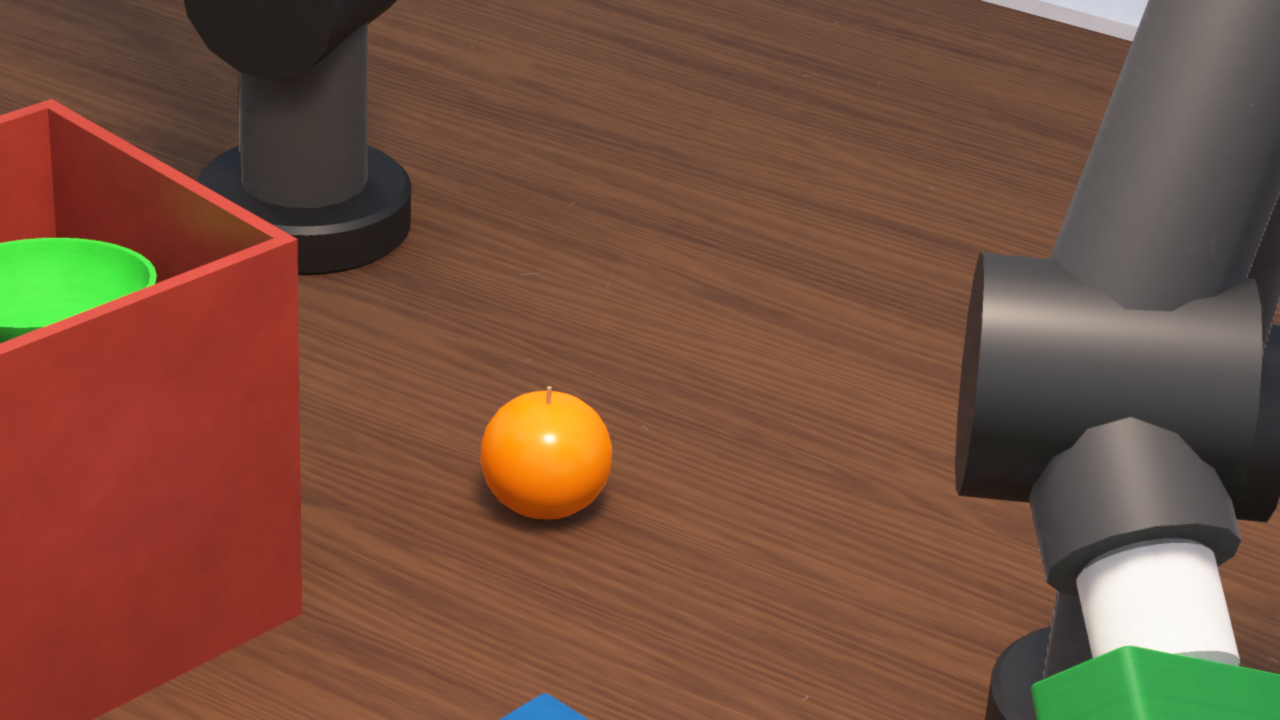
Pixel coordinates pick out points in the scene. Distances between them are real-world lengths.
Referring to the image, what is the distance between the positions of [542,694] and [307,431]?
275 mm

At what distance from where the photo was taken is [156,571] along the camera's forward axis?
1.276 metres

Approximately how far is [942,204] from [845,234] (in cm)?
8.7

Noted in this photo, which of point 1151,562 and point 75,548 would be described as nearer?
point 1151,562

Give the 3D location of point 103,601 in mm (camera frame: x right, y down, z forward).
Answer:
(-256, 115, 1258)

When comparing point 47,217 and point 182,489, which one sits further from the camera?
point 47,217

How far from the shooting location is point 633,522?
57.36 inches

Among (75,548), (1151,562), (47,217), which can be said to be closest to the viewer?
(1151,562)

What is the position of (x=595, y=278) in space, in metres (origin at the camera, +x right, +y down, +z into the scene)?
(-0.029, -0.052, 1.693)

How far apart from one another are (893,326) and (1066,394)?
0.728 metres

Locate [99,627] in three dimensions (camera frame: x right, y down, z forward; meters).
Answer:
(-0.258, 0.128, 1.263)

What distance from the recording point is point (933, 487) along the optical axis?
150.4cm

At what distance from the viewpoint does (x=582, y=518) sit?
4.782ft

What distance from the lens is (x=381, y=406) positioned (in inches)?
60.87

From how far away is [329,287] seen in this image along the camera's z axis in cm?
166.4

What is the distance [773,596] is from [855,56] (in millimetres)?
715

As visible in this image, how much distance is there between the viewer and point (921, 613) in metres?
1.398

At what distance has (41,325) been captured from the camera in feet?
4.029

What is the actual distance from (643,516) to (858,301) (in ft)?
0.952

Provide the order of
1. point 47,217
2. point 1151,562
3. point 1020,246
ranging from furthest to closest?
point 1020,246 > point 47,217 > point 1151,562

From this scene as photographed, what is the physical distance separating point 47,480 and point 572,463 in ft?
1.044

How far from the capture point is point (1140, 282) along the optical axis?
0.942 m
